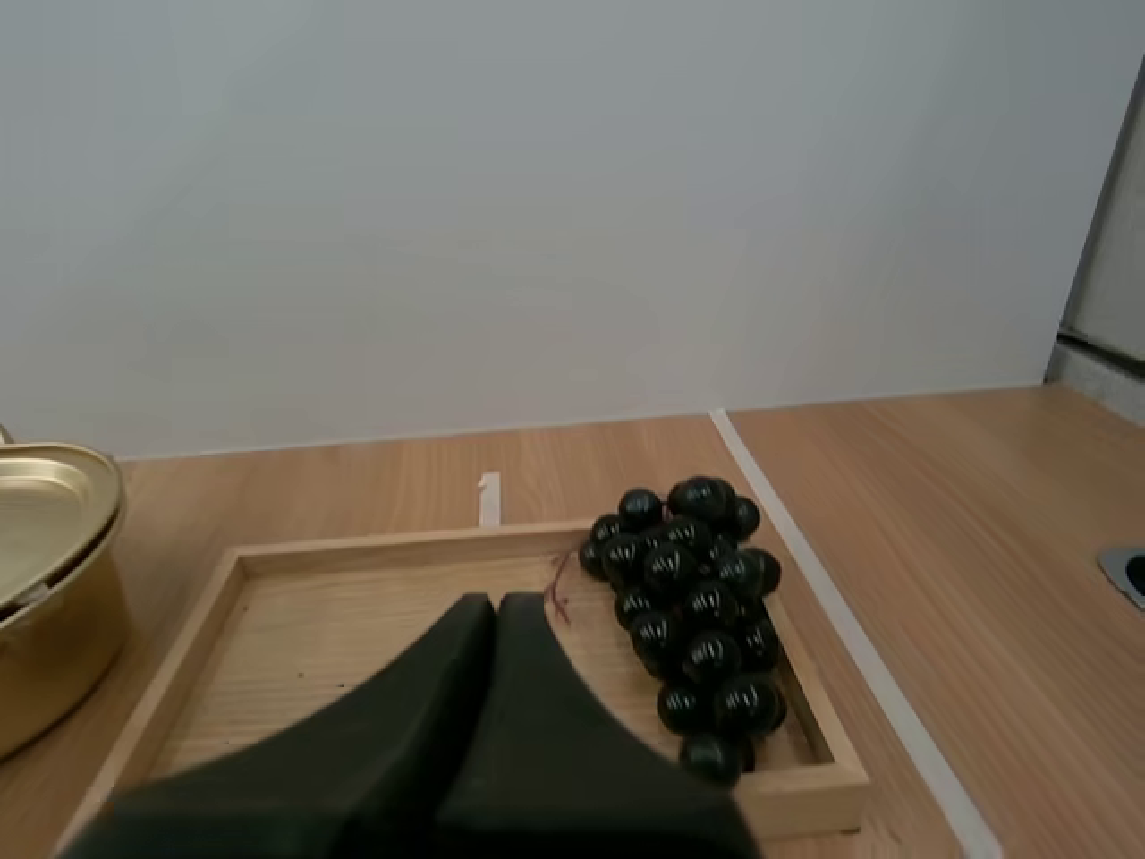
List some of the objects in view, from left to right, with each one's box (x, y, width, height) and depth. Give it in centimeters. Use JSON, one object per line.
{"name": "gold metal pot", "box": [0, 428, 129, 331], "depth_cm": 26.8}
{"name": "wooden tray", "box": [61, 523, 808, 322], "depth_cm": 32.9}

